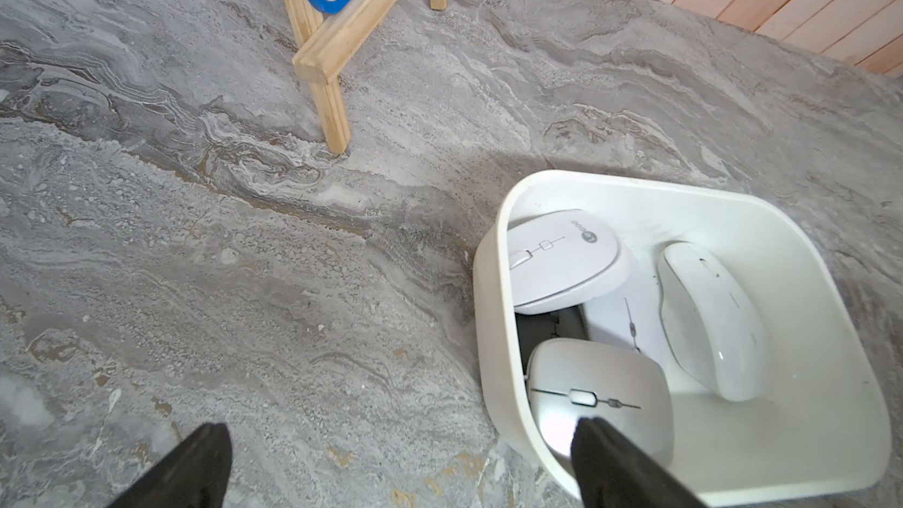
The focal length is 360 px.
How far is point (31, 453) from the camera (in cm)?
17.2
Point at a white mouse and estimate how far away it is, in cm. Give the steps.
Position in the image: (715, 330)
Endpoints: (669, 342), (752, 302)
Span in the image = sqrt((752 - 669)^2 + (342 - 302)^2) = 92 px
Actual span ≈ 6.3 cm
Distance from the camera = focal length * actual span / span in the image = 360 * 6.3 / 92 = 24.7 cm
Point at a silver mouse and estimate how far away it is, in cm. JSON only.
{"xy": [585, 377], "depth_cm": 18.7}
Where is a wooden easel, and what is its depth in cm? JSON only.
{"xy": [330, 39], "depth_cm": 18.8}
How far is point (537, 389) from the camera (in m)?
0.185
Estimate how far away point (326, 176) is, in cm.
25.7
